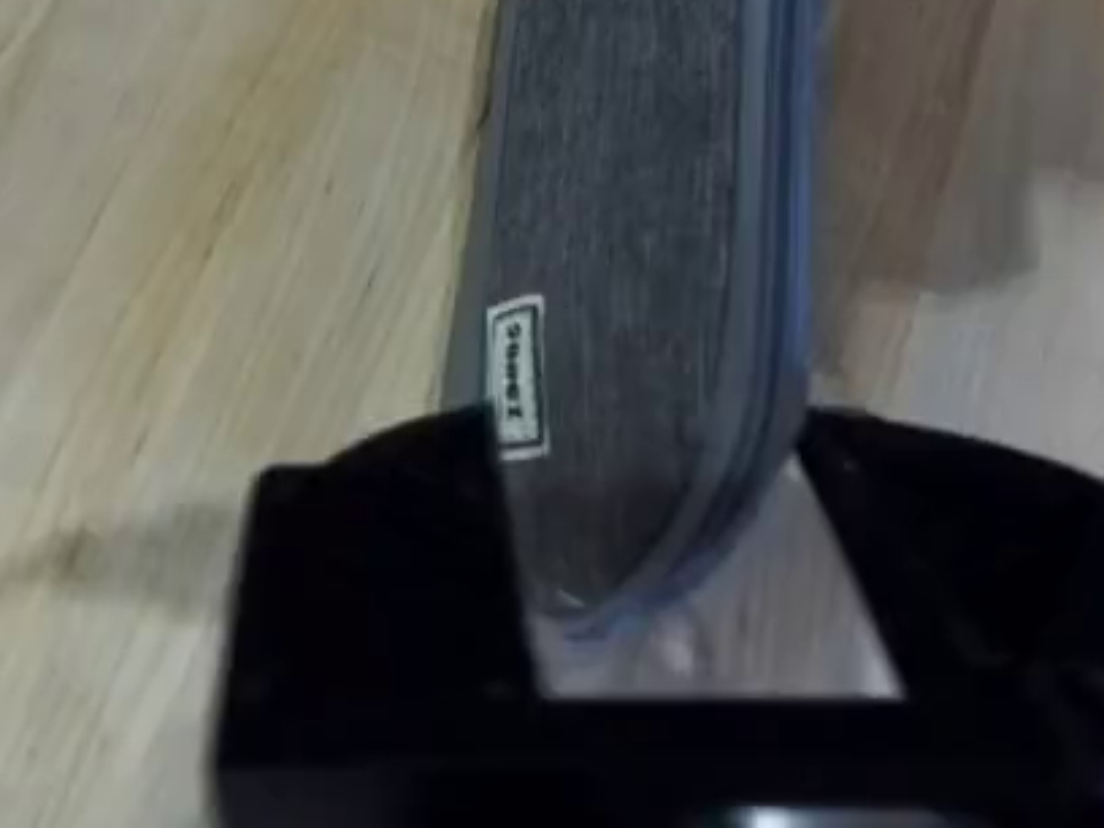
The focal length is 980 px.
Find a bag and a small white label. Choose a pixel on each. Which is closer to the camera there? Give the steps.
Bag: pixel (629, 326), depth ≈ 20.1 cm
Small white label: pixel (515, 317), depth ≈ 23.1 cm
Depths: 20.1 < 23.1
Closer to the camera: bag
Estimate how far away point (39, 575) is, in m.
0.26
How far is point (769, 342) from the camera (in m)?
0.18
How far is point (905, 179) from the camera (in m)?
0.29
